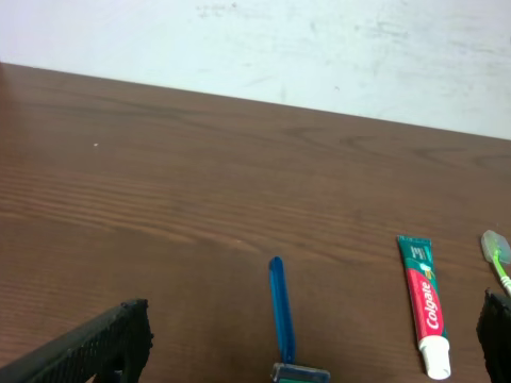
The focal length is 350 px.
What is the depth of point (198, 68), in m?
0.56
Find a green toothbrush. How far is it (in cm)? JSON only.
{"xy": [498, 254], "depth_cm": 34.7}
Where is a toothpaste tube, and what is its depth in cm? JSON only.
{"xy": [415, 246], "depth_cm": 34.0}
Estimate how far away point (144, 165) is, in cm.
40.4
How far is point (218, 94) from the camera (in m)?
0.59
